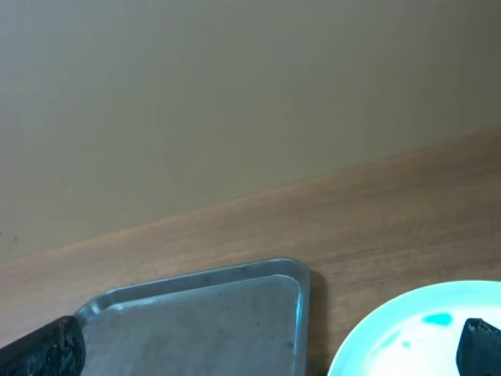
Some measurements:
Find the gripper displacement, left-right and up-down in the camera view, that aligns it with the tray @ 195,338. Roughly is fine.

8cm to the left, then 22cm down

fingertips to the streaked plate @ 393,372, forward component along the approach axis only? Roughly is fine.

13cm

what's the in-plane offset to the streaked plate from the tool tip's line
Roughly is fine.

9cm to the right, then 16cm down

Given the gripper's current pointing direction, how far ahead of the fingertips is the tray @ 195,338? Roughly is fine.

22cm

